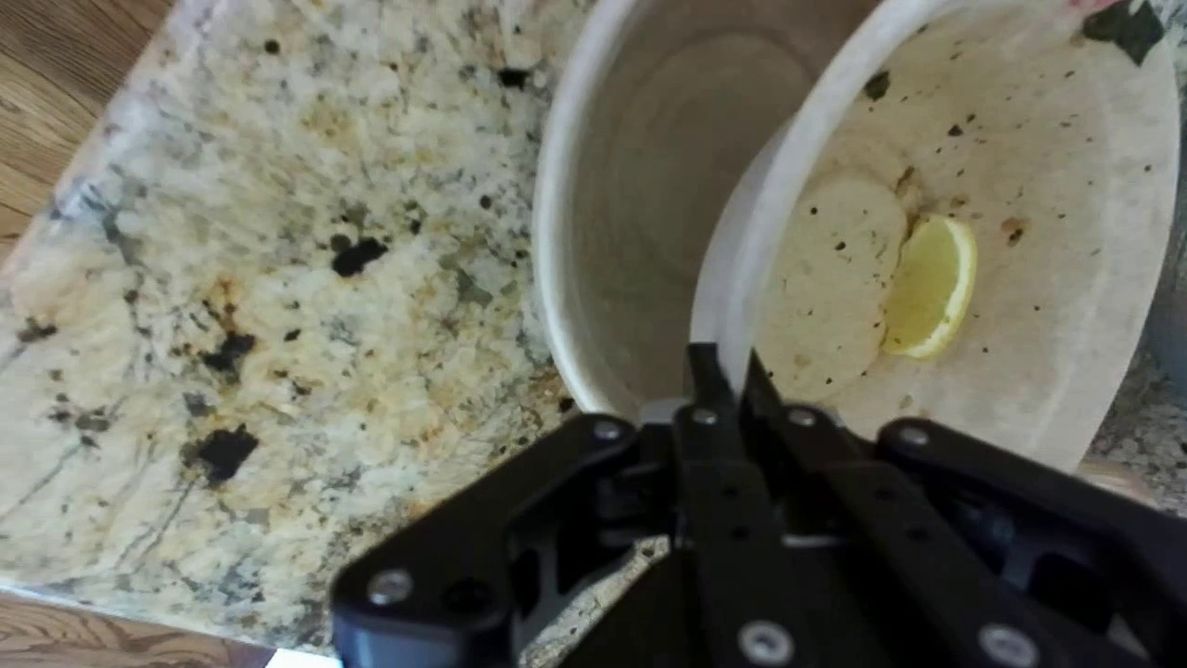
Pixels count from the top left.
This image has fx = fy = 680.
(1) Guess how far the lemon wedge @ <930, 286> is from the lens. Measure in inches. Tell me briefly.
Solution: The camera is separated from the lemon wedge @ <930, 286> by 9.8 in.
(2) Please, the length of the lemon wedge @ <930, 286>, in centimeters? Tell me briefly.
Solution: The longest measurement of the lemon wedge @ <930, 286> is around 5.3 cm.
